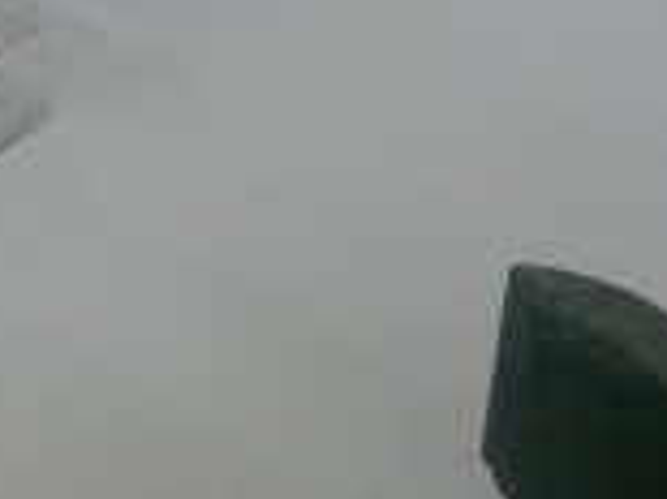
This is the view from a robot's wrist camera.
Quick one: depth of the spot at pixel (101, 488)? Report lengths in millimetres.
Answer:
Approximately 200 mm.
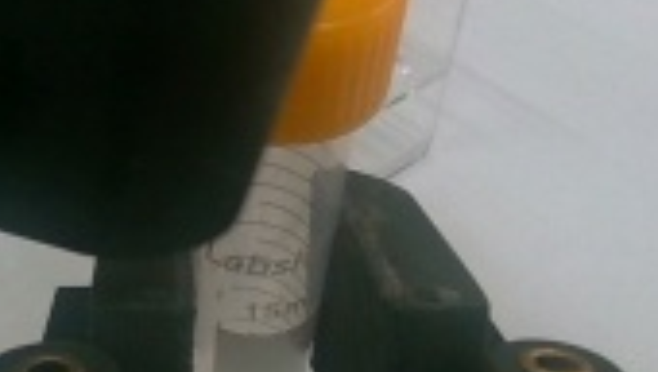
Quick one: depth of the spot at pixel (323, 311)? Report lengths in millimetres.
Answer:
Approximately 89 mm.
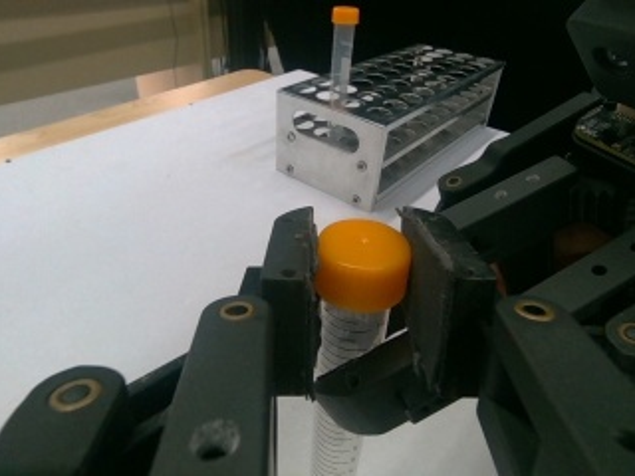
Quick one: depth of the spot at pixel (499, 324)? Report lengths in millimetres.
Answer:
Approximately 69 mm.
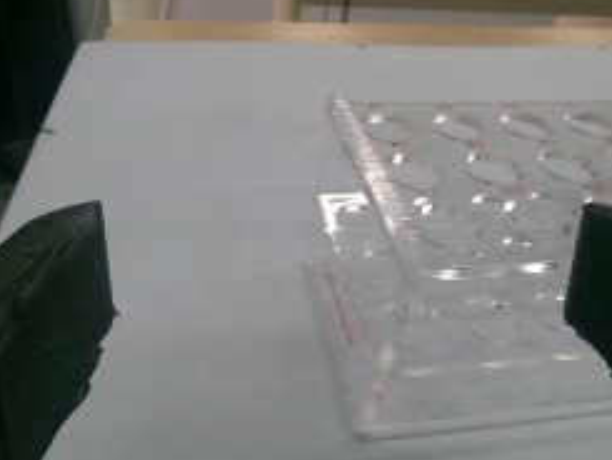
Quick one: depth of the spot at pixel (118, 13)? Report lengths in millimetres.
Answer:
Approximately 2300 mm.
